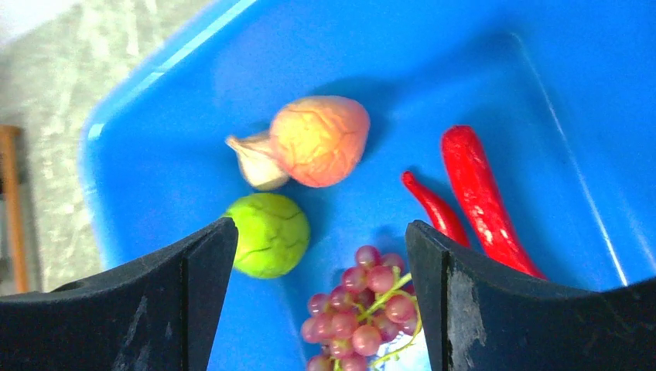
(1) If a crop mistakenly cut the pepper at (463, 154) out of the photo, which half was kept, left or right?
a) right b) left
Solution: b
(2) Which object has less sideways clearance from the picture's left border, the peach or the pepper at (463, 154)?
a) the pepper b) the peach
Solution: b
